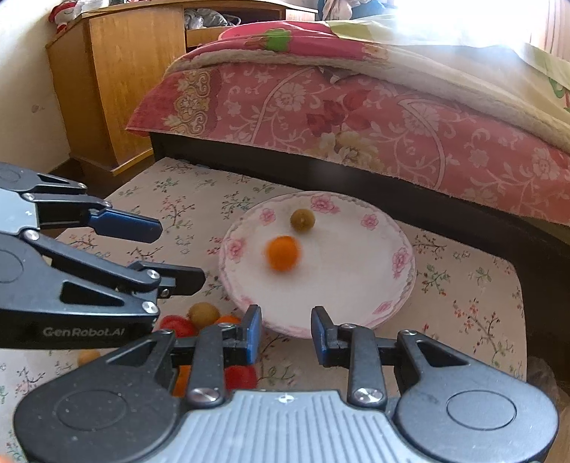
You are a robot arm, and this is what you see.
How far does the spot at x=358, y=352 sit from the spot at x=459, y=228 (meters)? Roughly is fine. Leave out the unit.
0.29

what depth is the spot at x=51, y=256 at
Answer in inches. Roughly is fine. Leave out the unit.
3

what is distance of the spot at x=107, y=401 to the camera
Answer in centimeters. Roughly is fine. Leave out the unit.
4

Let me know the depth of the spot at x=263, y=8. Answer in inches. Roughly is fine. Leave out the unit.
38

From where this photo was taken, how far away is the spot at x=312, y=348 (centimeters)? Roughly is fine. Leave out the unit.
21

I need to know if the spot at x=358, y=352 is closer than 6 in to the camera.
yes

